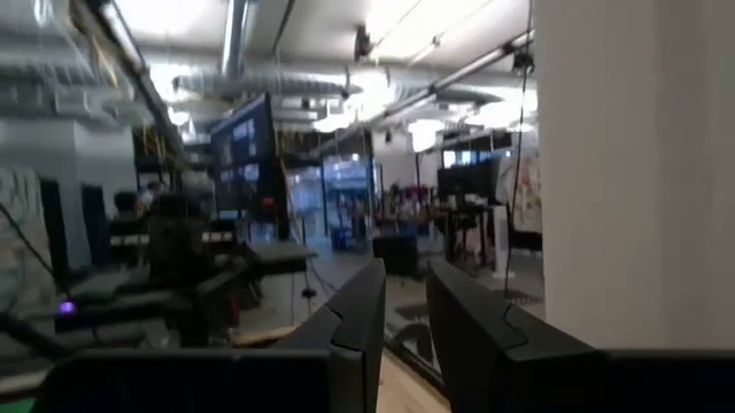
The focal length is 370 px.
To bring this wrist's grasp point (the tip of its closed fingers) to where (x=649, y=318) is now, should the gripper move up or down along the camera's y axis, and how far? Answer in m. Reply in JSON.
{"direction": "down", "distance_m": 0.020}

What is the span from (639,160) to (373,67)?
16.524ft

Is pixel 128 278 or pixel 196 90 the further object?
pixel 196 90

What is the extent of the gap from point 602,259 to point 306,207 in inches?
196.81

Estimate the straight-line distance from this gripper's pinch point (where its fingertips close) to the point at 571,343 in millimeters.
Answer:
54

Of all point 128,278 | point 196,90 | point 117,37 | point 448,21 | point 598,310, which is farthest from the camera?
point 196,90

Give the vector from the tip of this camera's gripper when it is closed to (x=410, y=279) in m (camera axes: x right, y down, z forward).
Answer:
(0.485, 0.868, 4.583)

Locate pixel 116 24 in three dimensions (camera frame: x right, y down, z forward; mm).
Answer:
(-1852, -1341, 2682)

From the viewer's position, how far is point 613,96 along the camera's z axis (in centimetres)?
13.7

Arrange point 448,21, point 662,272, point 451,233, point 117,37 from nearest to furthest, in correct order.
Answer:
point 662,272 → point 117,37 → point 448,21 → point 451,233

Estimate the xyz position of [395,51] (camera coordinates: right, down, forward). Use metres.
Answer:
(0.290, -1.870, 4.405)

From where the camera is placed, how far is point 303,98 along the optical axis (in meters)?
4.70

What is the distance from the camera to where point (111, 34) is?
271.5 cm

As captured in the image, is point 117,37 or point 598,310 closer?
point 598,310

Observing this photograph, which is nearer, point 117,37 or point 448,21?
point 117,37

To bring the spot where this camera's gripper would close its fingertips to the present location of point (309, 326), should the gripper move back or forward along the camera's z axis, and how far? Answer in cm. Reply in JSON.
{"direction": "back", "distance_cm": 4.3}

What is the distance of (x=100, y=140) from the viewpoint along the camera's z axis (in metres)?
4.07

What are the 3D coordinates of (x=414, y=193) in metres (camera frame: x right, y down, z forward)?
(0.586, -0.212, 5.109)

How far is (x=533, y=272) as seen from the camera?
455.2cm

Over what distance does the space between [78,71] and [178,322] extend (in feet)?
13.82

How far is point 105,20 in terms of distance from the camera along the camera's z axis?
262.3 centimetres

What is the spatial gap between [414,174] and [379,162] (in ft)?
1.65

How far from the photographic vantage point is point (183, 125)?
13.952 ft

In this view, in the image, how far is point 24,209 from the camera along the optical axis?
360.1 centimetres

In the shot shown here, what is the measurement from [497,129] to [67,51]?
499.8 centimetres

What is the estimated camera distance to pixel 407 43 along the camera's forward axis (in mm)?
4218

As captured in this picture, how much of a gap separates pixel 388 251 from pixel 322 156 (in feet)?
5.22
